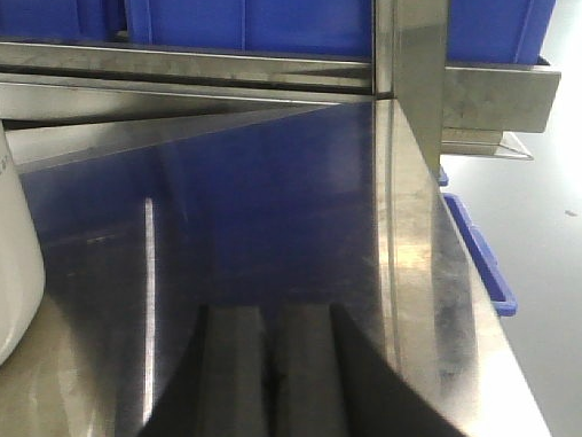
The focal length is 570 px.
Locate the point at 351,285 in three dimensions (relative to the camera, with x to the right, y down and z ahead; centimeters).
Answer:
(3.0, 3.3, 28.2)

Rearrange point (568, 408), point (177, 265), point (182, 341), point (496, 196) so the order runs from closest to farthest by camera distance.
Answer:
point (182, 341)
point (177, 265)
point (568, 408)
point (496, 196)

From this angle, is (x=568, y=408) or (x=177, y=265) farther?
(x=568, y=408)

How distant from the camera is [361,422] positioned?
7.7 cm

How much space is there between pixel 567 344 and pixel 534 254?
1.017 feet

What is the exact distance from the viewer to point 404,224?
0.33 metres

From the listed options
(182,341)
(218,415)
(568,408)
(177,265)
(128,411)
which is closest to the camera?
(218,415)

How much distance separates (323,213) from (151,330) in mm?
128

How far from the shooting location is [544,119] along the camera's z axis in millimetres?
604

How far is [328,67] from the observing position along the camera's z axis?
0.54 meters

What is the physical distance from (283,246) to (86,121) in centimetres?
32.1

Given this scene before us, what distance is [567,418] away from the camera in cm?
105.9

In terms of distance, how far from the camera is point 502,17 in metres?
0.57

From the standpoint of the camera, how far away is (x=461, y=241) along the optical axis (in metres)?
0.31

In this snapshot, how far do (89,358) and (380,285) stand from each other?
139 millimetres

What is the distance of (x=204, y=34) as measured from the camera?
0.56 m

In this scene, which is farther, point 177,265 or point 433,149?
point 433,149

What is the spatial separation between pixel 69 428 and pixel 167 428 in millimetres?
169

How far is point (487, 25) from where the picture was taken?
576 millimetres

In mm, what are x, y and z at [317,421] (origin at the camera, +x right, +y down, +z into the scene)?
(4, 29, 82)

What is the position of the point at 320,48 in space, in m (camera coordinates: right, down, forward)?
(0.030, -0.172, 0.568)

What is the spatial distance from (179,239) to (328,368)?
0.819 ft

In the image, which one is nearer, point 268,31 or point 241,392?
point 241,392
